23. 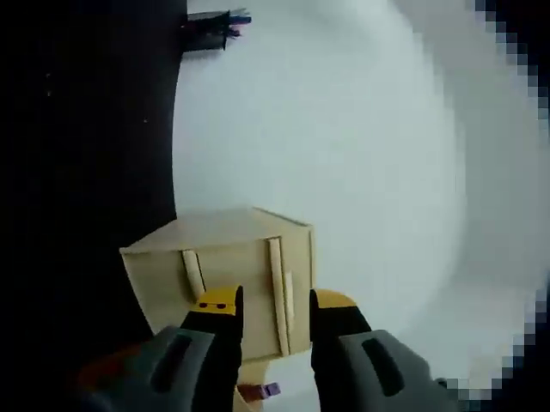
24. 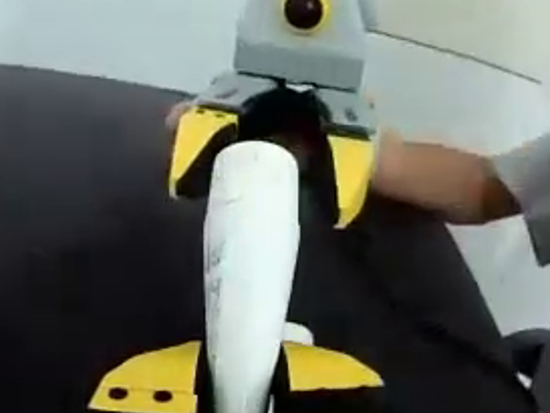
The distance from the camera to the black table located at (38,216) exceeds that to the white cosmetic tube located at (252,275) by 13.4 centimetres.
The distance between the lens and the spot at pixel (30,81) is 53.1 centimetres.
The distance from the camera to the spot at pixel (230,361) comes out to 10.7 centimetres.
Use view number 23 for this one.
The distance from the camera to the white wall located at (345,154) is 38.8 centimetres.
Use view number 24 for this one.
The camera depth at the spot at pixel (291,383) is 9.3 centimetres.
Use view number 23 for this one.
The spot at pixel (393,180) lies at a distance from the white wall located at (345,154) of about 19.4 centimetres.
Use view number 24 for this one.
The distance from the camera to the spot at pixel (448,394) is 19.3 centimetres.
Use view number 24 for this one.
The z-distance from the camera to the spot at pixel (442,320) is 24.9 centimetres.
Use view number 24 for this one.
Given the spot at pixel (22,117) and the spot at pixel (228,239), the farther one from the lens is the spot at pixel (22,117).
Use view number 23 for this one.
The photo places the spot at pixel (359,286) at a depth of 43.1 centimetres.
